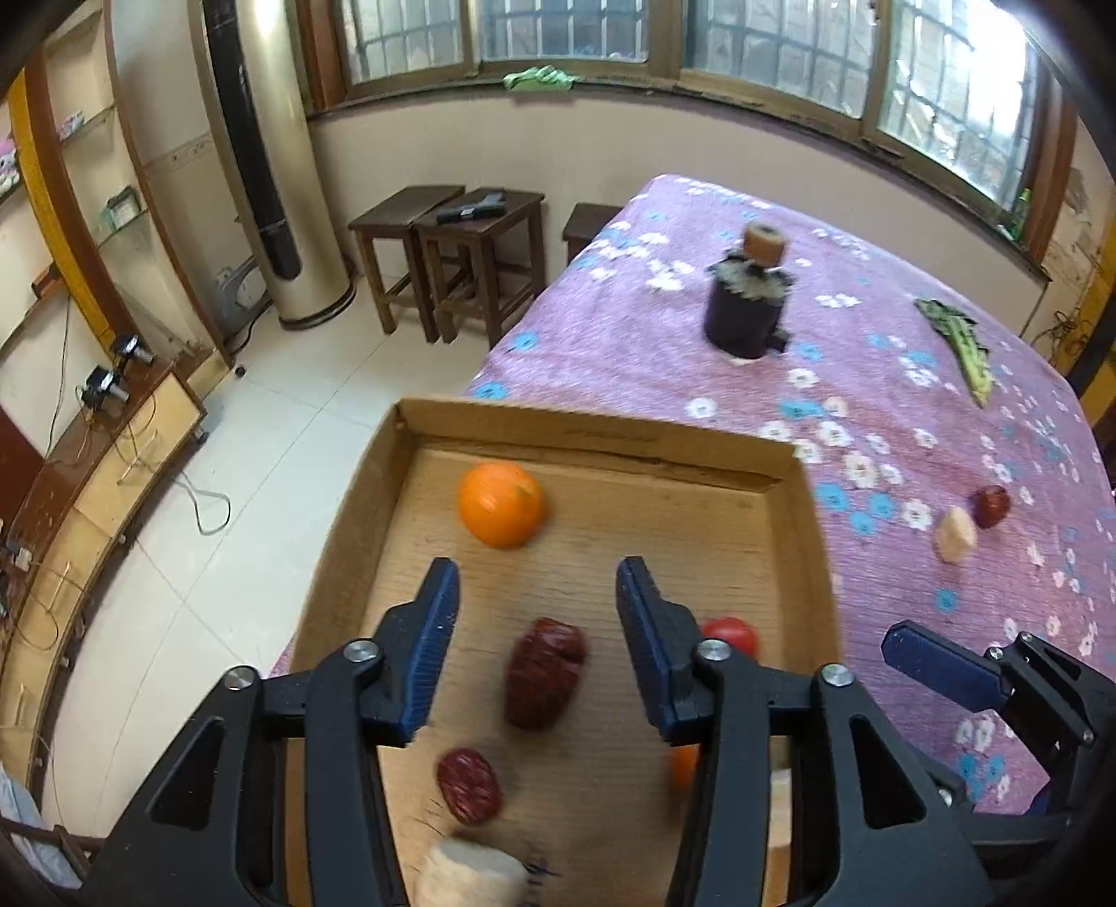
> Say which is nearer to the lens: the tall floor-standing air conditioner located at (273, 167) or the orange located at (501, 504).
orange
> Say which is nearer to the lens: the cardboard box located at (593, 429) or the cork-like knob located at (764, 245).
cardboard box
> Could you tell me the width of the orange located at (501, 504)? (in millimetres) Leave out the unit.
39
